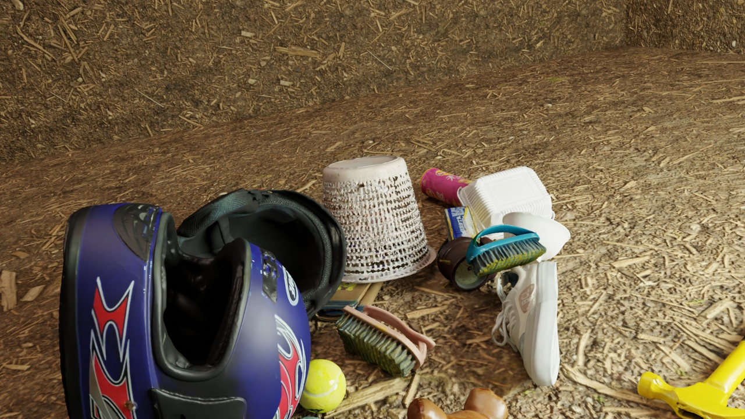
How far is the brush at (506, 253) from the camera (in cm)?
84.6
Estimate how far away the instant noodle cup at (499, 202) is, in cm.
106.9
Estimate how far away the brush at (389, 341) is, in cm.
75.0
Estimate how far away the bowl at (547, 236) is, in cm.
92.8
